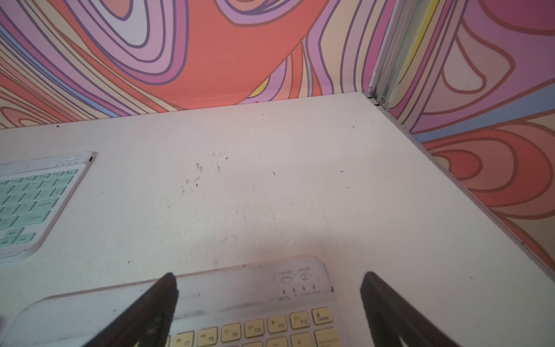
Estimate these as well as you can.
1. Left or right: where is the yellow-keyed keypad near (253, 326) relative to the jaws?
left
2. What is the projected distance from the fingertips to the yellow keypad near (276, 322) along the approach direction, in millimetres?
20
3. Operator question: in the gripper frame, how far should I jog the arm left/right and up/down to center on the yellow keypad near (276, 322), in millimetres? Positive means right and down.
[5, 67]
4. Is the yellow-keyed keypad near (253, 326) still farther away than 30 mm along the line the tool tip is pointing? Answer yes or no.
No.
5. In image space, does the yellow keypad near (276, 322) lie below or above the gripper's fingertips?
Below.
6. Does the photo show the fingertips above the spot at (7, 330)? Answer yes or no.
Yes.
